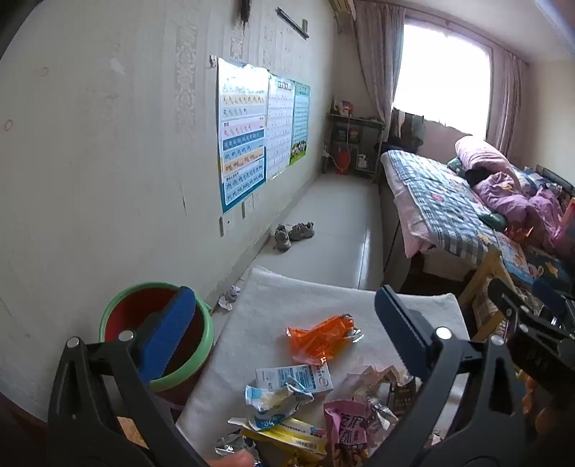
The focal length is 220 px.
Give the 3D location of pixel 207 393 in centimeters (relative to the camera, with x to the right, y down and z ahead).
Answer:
(-12.4, 26.2, 25.6)

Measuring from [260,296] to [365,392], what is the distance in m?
0.284

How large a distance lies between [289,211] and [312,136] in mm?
756

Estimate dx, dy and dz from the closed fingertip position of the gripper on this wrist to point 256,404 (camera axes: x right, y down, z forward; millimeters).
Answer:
(-39, 195, 84)

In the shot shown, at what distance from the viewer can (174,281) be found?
25.19 inches

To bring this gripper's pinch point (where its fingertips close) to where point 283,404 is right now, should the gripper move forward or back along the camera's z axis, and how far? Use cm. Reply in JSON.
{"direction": "forward", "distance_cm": 8.7}

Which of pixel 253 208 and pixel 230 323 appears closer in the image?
pixel 230 323

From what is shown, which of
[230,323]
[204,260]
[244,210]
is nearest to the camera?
[230,323]

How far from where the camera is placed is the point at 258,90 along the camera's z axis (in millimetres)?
828

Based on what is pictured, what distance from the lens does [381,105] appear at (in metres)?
2.201

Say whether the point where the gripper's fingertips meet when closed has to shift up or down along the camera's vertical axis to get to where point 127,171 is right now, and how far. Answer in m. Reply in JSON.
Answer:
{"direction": "up", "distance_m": 0.159}

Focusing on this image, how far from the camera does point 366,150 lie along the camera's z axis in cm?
251.3

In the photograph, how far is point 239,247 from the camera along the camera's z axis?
1.048m

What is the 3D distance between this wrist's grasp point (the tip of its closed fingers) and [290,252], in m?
1.157

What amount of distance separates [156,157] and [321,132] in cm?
198.8

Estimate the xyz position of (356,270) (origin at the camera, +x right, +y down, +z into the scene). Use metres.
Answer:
(0.388, 0.246, 1.166)

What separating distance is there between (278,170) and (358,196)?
1047mm

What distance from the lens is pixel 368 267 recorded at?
1.188m

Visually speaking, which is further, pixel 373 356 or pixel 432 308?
pixel 432 308

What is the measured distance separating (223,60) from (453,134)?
2.884m

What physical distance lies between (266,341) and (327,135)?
2.464 metres

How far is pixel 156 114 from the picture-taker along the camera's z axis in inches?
16.57

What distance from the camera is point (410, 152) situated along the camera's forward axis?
2339 mm

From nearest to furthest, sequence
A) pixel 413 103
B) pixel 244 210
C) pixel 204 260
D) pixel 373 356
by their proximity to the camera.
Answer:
pixel 373 356
pixel 204 260
pixel 244 210
pixel 413 103

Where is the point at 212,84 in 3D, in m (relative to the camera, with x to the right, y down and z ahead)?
(-0.234, -0.445, 0.564)

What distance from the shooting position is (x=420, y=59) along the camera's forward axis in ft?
5.840

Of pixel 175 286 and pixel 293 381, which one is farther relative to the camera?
pixel 175 286
